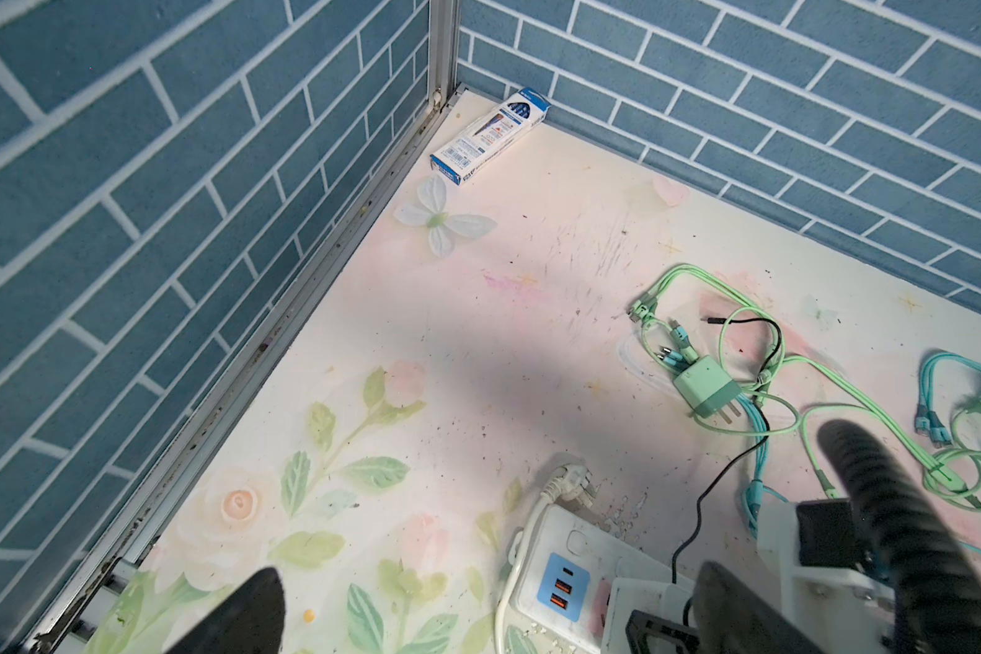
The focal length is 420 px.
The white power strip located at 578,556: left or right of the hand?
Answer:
From what I can see, right.
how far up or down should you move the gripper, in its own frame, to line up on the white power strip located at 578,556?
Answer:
You'd move 199 millimetres down.
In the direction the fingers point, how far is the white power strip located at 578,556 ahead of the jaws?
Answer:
Roughly 160 millimetres.
